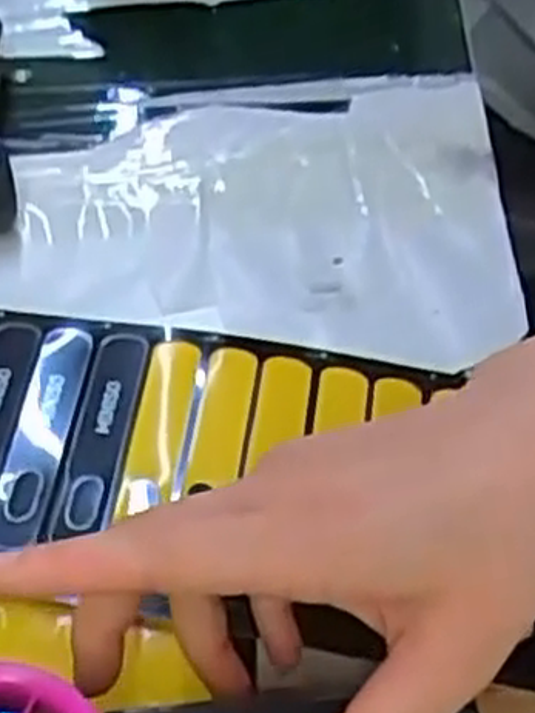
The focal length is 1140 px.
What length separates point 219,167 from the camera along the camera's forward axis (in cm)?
45.9

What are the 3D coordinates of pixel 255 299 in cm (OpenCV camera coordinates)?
(-0.5, -2.1, 42.0)

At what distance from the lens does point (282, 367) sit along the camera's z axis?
1.304 feet

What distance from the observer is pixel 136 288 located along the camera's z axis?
41.8 cm

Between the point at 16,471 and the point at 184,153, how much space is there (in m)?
0.16

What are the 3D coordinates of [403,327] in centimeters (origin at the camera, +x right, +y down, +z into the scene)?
(5.0, -1.0, 42.3)

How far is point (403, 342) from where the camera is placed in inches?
16.47

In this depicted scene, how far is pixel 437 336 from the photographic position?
1.380 feet

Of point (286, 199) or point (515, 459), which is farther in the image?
point (286, 199)

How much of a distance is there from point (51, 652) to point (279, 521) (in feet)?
0.25

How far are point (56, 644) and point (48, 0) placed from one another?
0.33m

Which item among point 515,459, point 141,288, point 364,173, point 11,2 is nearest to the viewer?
point 515,459

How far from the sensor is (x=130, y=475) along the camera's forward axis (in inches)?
14.27

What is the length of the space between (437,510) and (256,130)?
24.6 centimetres

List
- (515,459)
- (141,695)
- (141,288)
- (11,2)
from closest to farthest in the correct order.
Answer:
1. (515,459)
2. (141,695)
3. (141,288)
4. (11,2)

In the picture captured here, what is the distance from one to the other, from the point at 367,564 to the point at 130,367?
15.6 centimetres

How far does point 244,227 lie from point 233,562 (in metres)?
0.21

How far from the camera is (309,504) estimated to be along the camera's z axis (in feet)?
0.89

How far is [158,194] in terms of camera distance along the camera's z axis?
44.7 centimetres

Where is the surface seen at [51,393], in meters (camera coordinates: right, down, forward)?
(-0.074, 0.013, 0.387)

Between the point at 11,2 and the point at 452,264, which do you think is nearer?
the point at 452,264

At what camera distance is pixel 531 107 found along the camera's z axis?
735 mm

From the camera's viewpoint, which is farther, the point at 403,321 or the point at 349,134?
the point at 349,134
